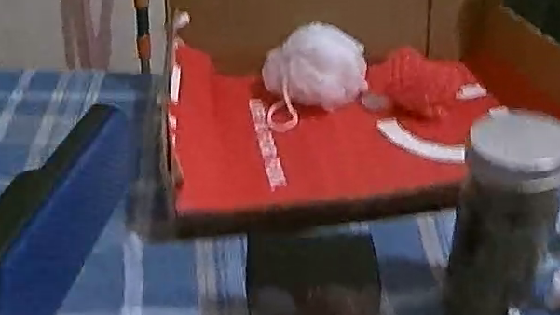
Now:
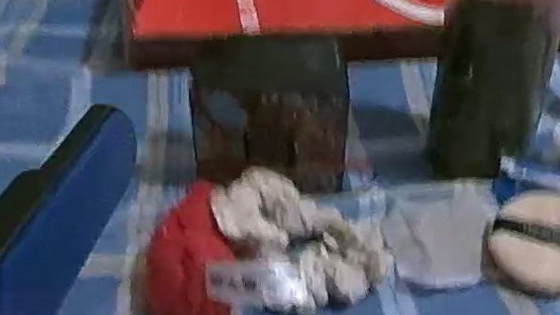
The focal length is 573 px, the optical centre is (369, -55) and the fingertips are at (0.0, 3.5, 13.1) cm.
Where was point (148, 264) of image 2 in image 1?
out of view
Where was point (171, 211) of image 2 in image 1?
out of view
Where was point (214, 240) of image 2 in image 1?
out of view
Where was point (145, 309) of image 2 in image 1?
out of view
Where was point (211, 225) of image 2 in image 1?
out of view
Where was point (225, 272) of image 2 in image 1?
out of view
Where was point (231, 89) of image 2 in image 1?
[281, 283]
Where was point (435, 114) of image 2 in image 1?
[451, 271]
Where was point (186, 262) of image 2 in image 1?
out of view
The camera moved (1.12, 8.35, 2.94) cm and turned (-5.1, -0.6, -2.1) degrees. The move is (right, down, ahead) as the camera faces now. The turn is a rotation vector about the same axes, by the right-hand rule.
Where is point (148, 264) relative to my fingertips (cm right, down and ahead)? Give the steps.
Match in image 1: out of view, so can't triangulate
Depth by eye ≈ 17.1 cm
Right of the camera ≈ -7.9 cm
Down from the camera ≈ 11.4 cm
Offset = (right, down, depth) - fingertips = (-7.9, 11.4, 17.1) - (0.0, 3.5, 13.1) = (-7.9, 7.9, 4.0) cm
If I closed now, would that point be between the fingertips? no
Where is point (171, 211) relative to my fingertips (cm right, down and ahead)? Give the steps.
Match in image 1: out of view, so can't triangulate
Depth by eye ≈ 19.1 cm
Right of the camera ≈ -7.5 cm
Down from the camera ≈ 10.1 cm
Offset = (right, down, depth) - fingertips = (-7.5, 10.1, 19.1) - (0.0, 3.5, 13.1) = (-7.5, 6.6, 6.0) cm
If I closed now, would that point be between the fingertips? no
